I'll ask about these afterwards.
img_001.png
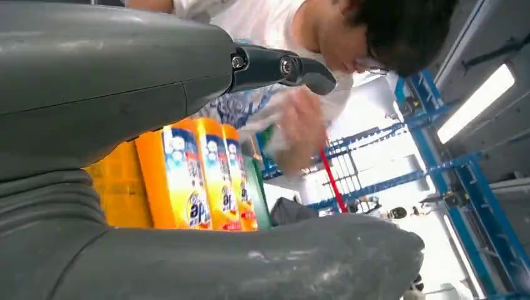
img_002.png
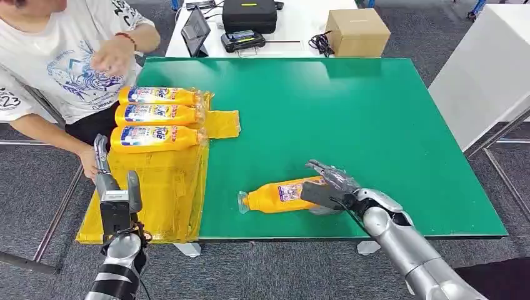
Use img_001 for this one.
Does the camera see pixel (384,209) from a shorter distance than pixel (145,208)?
No.
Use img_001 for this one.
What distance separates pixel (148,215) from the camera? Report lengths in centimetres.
Around 36.0 centimetres.
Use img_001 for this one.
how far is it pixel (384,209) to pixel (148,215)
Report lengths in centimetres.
Around 390.2 centimetres.
